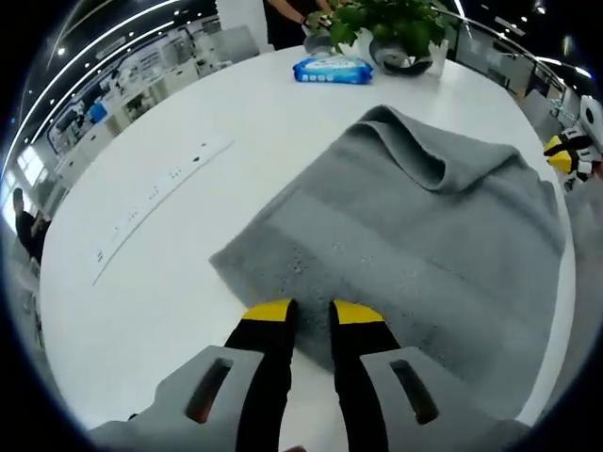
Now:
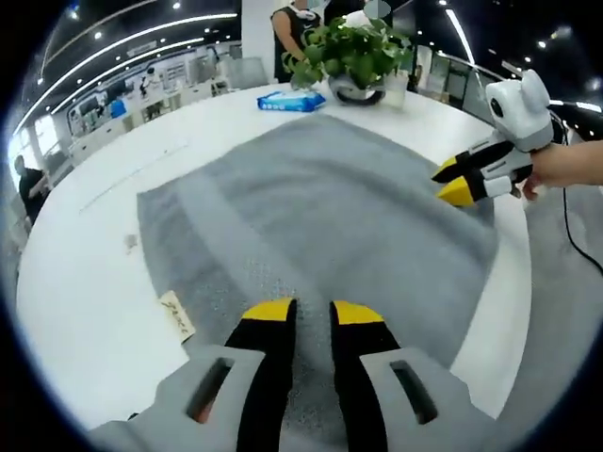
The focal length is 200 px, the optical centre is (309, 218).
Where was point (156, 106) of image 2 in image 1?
[138, 99]
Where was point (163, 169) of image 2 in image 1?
[213, 196]
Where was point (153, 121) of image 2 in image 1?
[145, 116]
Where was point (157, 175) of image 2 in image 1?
[210, 211]
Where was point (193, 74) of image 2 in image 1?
[171, 58]
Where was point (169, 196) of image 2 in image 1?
[274, 262]
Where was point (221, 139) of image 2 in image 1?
[286, 132]
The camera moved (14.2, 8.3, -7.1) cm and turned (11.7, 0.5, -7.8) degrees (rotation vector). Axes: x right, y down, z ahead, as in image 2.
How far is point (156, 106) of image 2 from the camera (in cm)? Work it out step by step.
Match in image 1: (138, 99)
Lens distortion: too large to triangulate
Estimated depth ≈ 278.9 cm
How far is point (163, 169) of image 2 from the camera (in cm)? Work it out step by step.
Match in image 1: (213, 196)
Lens distortion: too large to triangulate
Estimated depth ≈ 25.5 cm
